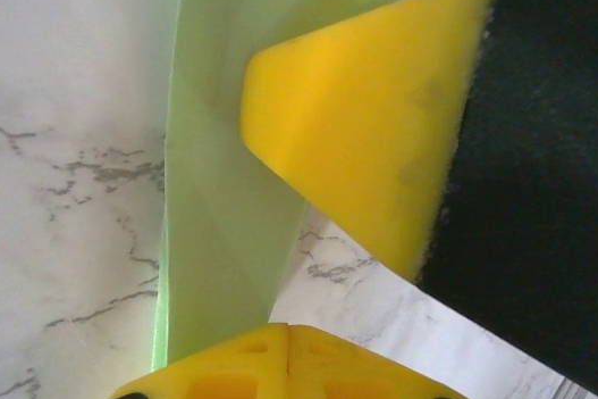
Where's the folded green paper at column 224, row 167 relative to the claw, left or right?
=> left
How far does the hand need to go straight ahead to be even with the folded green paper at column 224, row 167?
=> 0.6 cm
